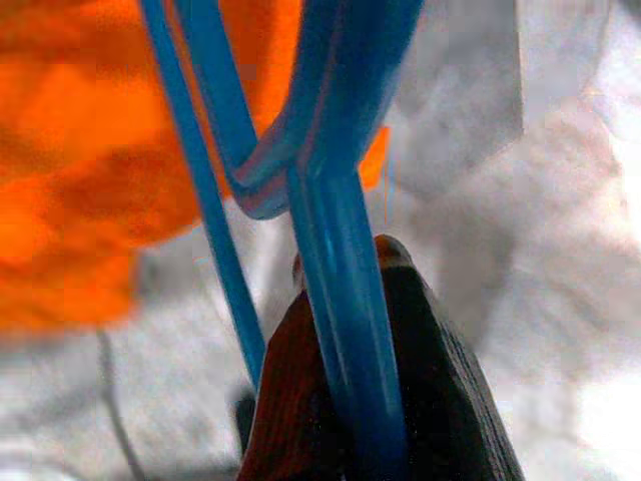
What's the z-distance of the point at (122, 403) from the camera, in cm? roughly 81.2cm
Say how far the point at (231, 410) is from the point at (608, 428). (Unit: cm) roughly 60.1cm
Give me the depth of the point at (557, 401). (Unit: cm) roughly 60.8cm
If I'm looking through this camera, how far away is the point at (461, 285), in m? roughly 0.662m
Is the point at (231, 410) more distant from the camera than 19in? yes
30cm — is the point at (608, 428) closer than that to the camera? no
